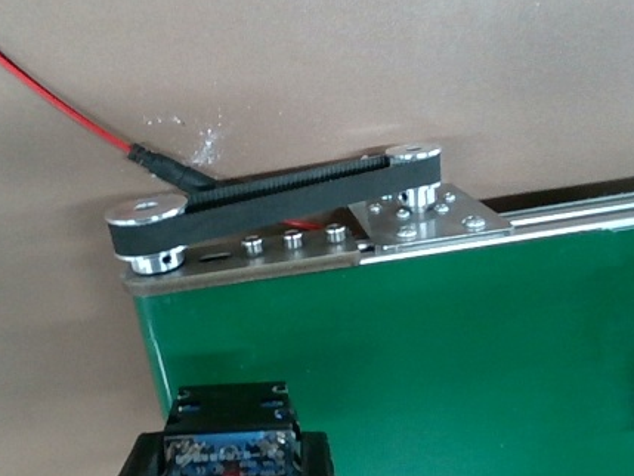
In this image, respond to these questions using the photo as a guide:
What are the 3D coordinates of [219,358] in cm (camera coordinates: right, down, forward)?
(-3.5, 4.3, 20.0)

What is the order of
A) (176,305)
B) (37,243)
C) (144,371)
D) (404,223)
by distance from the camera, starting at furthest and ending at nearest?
(144,371), (37,243), (404,223), (176,305)

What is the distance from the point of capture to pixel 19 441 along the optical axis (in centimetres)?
27.6

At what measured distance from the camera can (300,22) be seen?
231 millimetres

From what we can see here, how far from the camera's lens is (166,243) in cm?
18.3

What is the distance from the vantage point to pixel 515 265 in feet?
0.67

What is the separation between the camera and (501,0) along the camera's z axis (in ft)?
0.79

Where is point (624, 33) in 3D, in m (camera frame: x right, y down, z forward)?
(0.129, -0.086, 0.253)

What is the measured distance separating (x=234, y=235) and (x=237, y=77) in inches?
2.75

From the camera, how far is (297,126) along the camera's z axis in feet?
0.80

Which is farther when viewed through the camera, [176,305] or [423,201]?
[423,201]

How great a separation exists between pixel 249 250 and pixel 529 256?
0.317 ft

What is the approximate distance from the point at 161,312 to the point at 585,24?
209 mm

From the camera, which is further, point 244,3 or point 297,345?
point 244,3

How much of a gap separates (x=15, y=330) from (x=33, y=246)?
4.4 cm

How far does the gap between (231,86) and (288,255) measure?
8.3 centimetres

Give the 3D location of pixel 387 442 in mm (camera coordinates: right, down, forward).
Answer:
(27, 79, 222)

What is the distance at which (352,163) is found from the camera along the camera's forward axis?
22.5 centimetres

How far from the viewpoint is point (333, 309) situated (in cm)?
19.9

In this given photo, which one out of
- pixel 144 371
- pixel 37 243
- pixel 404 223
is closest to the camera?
pixel 404 223

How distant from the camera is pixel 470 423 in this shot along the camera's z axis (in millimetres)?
224

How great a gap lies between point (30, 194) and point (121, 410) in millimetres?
117

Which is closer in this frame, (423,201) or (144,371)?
(423,201)
